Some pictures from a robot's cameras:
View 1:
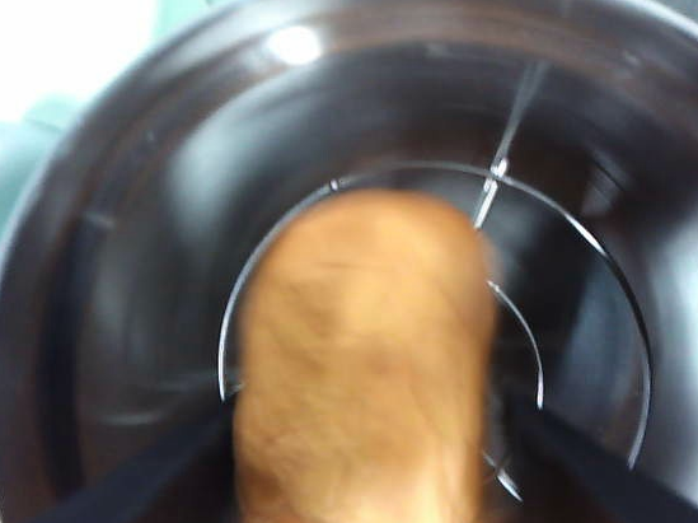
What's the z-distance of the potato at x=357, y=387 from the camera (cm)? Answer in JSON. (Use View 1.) {"result_cm": 9.1}
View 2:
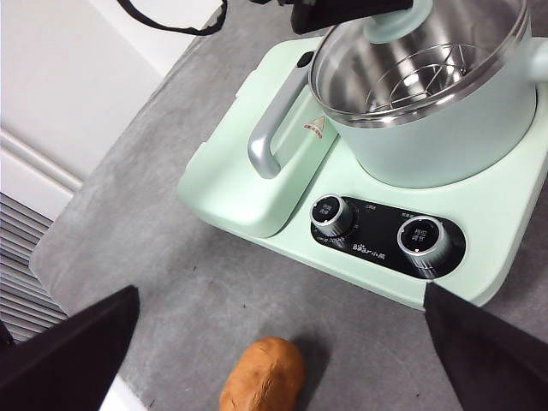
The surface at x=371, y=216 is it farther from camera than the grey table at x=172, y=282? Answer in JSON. {"result": false}
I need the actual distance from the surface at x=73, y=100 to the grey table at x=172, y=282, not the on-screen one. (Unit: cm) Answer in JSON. {"result_cm": 113.5}
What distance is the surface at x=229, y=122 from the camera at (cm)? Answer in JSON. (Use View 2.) {"result_cm": 47.0}
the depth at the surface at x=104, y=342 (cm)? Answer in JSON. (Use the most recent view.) {"result_cm": 10.3}
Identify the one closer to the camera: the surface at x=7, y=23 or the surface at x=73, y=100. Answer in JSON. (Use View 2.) {"result": "surface at x=7, y=23"}
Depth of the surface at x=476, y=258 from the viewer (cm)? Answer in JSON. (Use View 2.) {"result_cm": 26.2}
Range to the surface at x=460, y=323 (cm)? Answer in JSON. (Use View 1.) {"result_cm": 9.6}
